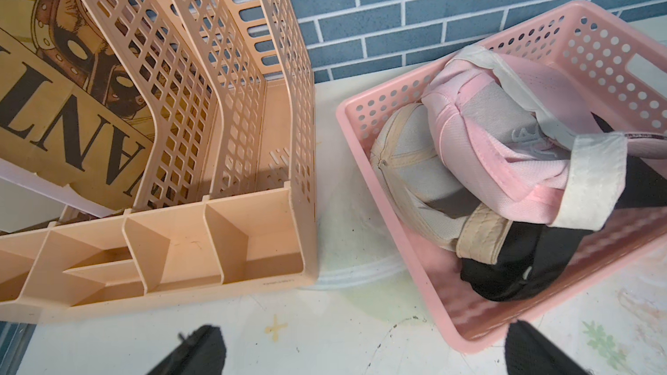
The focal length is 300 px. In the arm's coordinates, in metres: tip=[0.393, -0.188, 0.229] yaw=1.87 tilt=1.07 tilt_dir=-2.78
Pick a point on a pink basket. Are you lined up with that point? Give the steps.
Pink basket: pixel (578, 39)
Going straight down, the gripper lands at: (388, 360)
Gap right in the image ≈ 0.261 m
Gap up in the image ≈ 0.323 m
Image right, in the arm's axes = (cos(yaw), sin(yaw)) = (cos(1.87), sin(1.87)) = (-0.295, 0.956)
Image up, in the arm's axes = (-sin(yaw), cos(yaw)) = (-0.956, -0.295)
Move = gap right × image right + gap up × image up = 0.261 × (-0.295, 0.956) + 0.323 × (-0.956, -0.295) = (-0.386, 0.154) m
Target = tip + move = (0.393, -0.188) + (-0.386, 0.154) = (0.007, -0.034) m
Distance to move = √((-0.386)² + 0.154²) = 0.416 m
Lined up (within 0.02 m)? 0.416 ≥ 0.02, so no
